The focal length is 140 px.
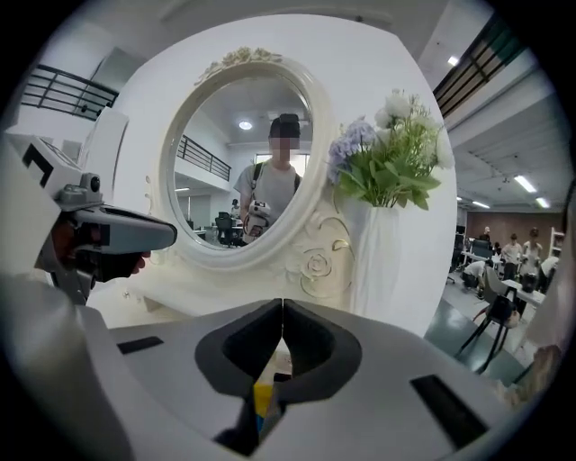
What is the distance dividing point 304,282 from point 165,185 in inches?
19.56

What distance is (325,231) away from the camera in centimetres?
26.4

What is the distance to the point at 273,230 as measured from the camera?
0.896 feet

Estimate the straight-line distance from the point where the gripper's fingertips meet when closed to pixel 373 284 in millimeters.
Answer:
153

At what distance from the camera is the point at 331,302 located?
0.271 metres

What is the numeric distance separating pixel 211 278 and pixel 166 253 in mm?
190

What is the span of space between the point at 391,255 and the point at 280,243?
193mm

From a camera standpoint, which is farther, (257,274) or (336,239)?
(257,274)

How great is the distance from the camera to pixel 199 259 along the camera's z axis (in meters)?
0.310

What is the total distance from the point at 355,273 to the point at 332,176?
165mm

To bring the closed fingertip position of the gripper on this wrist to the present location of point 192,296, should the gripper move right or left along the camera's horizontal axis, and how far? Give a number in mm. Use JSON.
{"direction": "left", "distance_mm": 209}

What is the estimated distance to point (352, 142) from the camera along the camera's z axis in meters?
0.153

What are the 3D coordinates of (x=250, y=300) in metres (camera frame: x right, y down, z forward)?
(-0.079, 0.154, 0.288)

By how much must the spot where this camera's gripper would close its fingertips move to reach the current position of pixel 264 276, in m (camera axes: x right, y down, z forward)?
(-0.040, 0.045, 0.190)

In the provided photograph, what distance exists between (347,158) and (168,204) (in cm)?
47.8

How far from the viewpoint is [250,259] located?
0.285 meters

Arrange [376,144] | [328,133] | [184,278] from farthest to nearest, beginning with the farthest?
[184,278] > [328,133] > [376,144]

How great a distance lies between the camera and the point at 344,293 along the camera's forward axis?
265 millimetres

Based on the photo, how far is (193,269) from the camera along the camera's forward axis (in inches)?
13.00

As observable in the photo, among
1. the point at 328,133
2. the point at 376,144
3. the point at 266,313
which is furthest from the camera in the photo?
the point at 328,133

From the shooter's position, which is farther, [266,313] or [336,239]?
[336,239]

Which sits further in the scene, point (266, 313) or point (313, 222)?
point (313, 222)

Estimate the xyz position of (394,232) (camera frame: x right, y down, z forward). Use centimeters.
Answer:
(16.1, -0.1, 16.8)

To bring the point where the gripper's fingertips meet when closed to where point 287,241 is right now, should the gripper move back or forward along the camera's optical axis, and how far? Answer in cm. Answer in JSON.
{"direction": "forward", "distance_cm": 16.3}

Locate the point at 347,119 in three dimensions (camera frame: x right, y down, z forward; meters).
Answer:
(0.135, -0.245, 0.226)

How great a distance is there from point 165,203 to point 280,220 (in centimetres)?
36.5

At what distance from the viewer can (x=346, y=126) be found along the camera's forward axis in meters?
0.227
